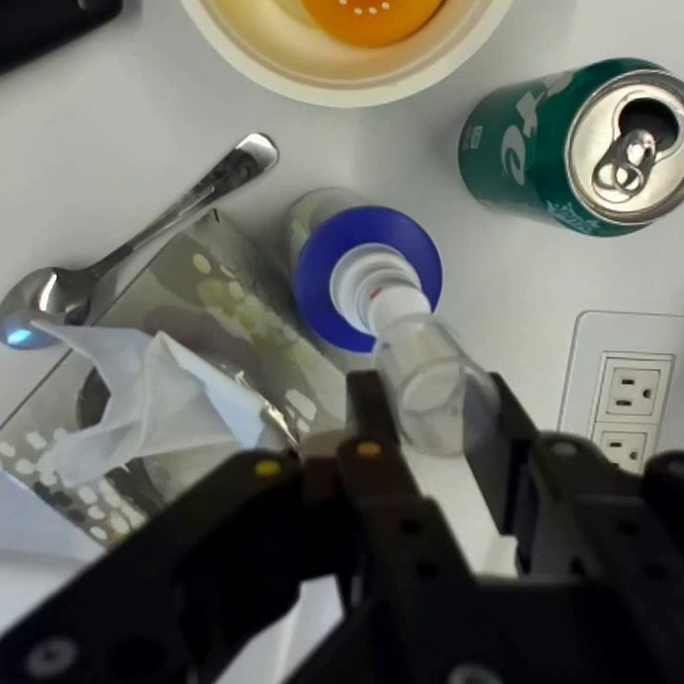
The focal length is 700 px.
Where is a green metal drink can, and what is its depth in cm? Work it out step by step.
Location: (585, 140)
Edge pixels: (565, 72), (608, 236)
Apparent size = √((608 - 565)² + (236 - 72)²) = 170 px
Physical size ≈ 6.4 cm
Distance from the camera = focal length · physical size / apparent size = 700 · 6.4 / 170 = 26.4 cm
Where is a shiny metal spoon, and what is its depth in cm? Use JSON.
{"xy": [49, 298], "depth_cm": 36.3}
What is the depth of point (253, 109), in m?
0.358
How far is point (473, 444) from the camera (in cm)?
15.0
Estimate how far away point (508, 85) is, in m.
0.362
